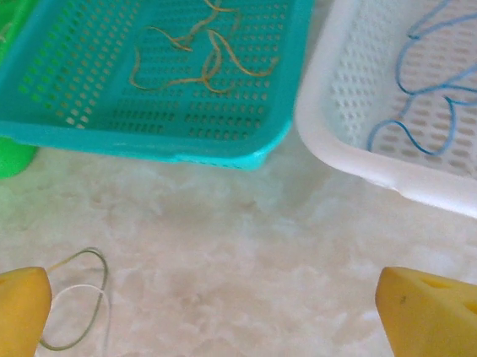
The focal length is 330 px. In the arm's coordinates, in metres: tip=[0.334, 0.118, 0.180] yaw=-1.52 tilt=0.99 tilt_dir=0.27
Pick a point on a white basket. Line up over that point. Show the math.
White basket: at (349, 91)
Spot straight below the gripper: (288, 316)
Offset right in the image: about 0.065 m
Offset up in the image: about 0.132 m
Image right, in the arm's axes = (cos(yaw), sin(yaw)) = (cos(-1.52), sin(-1.52)) = (0.051, -0.999)
Image up, in the arm's axes = (-sin(yaw), cos(yaw)) = (0.999, 0.051)
Move = offset right * image right + offset up * image up = 0.065 * (0.051, -0.999) + 0.132 * (0.999, 0.051) = (0.135, -0.058) m
New position = tip + move = (0.334, 0.118) + (0.135, -0.058) = (0.469, 0.060) m
Distance to move = sqrt(0.135^2 + (-0.058)^2) = 0.147 m
Lined up already (within 0.02 m)? 0.147 >= 0.02, so no
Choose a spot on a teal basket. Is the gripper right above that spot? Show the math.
Teal basket: at (61, 92)
Spot straight below the gripper: (288, 316)
Offset right in the image: about -0.193 m
Offset up in the image: about 0.204 m
Image right, in the arm's axes = (cos(yaw), sin(yaw)) = (cos(-1.52), sin(-1.52)) = (0.051, -0.999)
Image up, in the arm's axes = (-sin(yaw), cos(yaw)) = (0.999, 0.051)
Move = offset right * image right + offset up * image up = -0.193 * (0.051, -0.999) + 0.204 * (0.999, 0.051) = (0.194, 0.203) m
New position = tip + move = (0.334, 0.118) + (0.194, 0.203) = (0.528, 0.321) m
Distance to move = sqrt(0.194^2 + 0.203^2) = 0.281 m
Lined up (within 0.02 m)? 0.281 >= 0.02, so no
